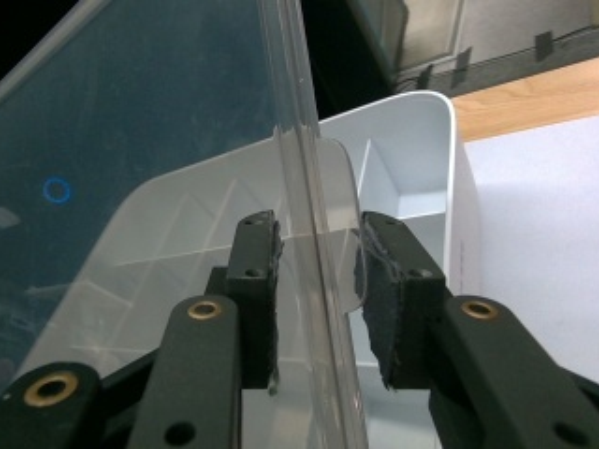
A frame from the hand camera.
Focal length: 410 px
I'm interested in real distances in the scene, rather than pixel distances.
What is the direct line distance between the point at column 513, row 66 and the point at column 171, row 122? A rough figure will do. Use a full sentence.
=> Taking depth into account, the point at column 513, row 66 and the point at column 171, row 122 are 58 inches apart.
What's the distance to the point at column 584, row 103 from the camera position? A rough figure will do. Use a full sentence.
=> Relative to the camera, the point at column 584, row 103 sits at a depth of 12 inches.
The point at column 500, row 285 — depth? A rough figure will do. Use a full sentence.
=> From where the picture was taken, the point at column 500, row 285 is about 9 inches away.
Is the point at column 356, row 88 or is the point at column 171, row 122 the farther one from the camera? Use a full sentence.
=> From the camera's viewpoint, the farther of the point at column 356, row 88 and the point at column 171, row 122 is the point at column 356, row 88.
